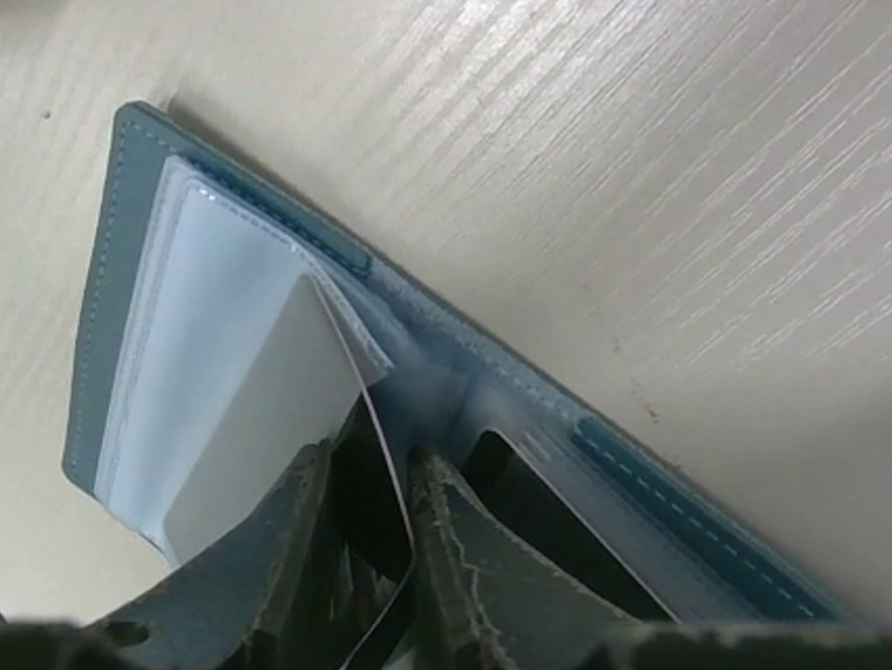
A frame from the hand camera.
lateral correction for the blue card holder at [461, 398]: right
